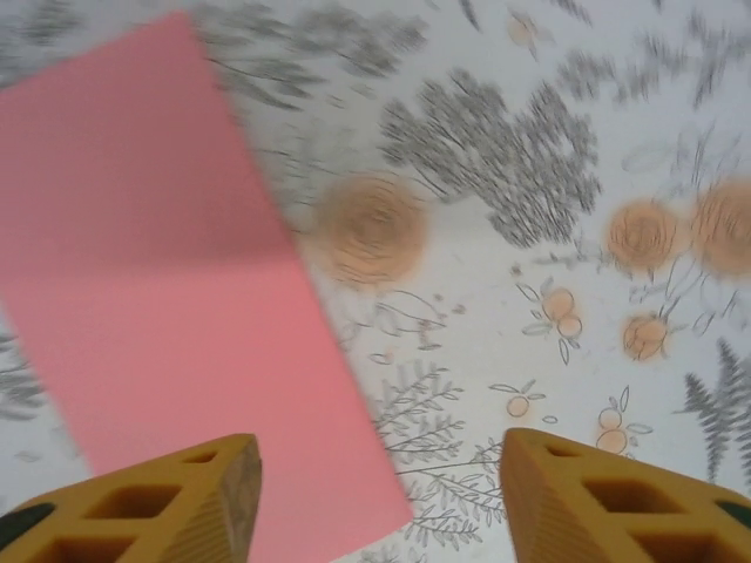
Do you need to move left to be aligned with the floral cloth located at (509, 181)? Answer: No
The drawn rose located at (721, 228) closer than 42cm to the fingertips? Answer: Yes
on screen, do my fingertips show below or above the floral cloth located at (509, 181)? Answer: Below
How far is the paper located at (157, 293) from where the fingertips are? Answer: ~10.8cm
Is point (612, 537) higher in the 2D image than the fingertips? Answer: No
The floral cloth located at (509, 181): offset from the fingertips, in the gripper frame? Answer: Right by 4.9cm, up by 3.2cm, forward by 10.2cm
